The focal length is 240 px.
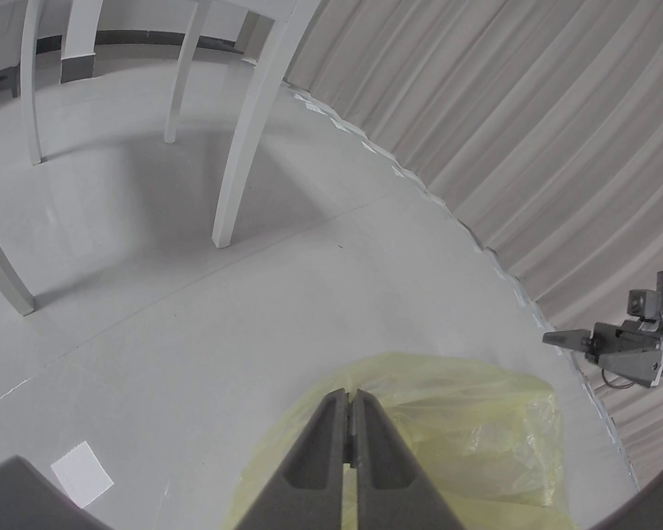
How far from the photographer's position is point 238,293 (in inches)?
15.04

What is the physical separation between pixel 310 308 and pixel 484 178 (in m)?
1.029

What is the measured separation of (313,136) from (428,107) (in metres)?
0.603

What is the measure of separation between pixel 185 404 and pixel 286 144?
2.632ft

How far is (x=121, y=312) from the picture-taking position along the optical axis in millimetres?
270

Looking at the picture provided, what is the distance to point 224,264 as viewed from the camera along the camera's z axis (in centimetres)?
40.2

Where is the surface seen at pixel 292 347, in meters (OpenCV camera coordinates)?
(-0.061, 0.131, 0.369)

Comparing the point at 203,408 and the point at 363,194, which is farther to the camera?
the point at 363,194

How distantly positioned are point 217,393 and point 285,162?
644 mm

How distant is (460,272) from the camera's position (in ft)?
2.695

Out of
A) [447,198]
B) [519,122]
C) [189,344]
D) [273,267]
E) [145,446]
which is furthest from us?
[447,198]

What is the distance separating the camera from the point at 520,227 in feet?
3.191

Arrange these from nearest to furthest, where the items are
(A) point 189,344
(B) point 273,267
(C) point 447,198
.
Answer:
(A) point 189,344 → (B) point 273,267 → (C) point 447,198

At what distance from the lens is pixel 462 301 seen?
702 mm

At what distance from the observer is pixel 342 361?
393mm

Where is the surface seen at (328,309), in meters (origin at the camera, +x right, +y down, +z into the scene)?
(-0.006, 0.083, 0.449)

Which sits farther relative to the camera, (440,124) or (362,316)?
(440,124)

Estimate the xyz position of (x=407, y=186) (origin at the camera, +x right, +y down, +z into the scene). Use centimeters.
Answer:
(36.5, -37.8, 110.5)

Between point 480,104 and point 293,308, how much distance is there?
1.176 metres

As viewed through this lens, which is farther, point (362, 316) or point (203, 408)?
point (362, 316)

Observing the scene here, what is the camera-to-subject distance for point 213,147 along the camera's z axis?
23.16 inches

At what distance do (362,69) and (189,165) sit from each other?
3.631 ft

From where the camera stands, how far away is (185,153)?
1.718 ft
